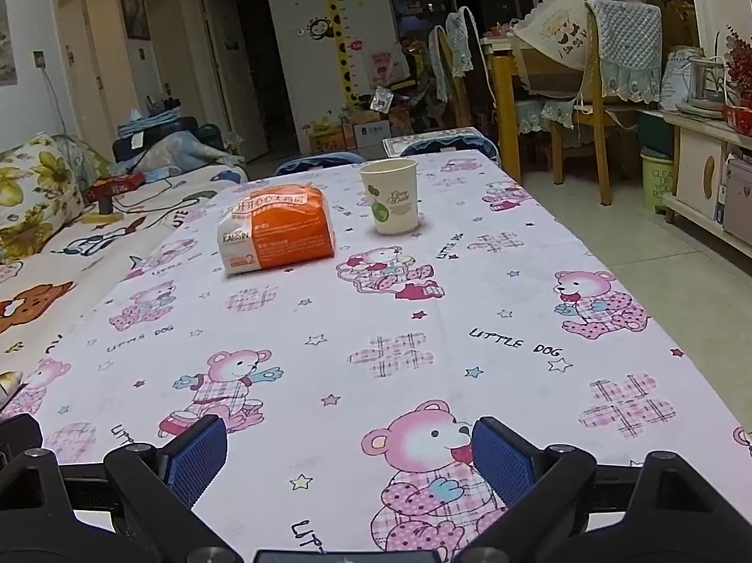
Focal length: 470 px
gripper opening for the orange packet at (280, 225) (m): 0.10
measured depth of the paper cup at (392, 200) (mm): 409
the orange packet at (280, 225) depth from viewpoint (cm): 38
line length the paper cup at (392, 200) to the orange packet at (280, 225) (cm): 10
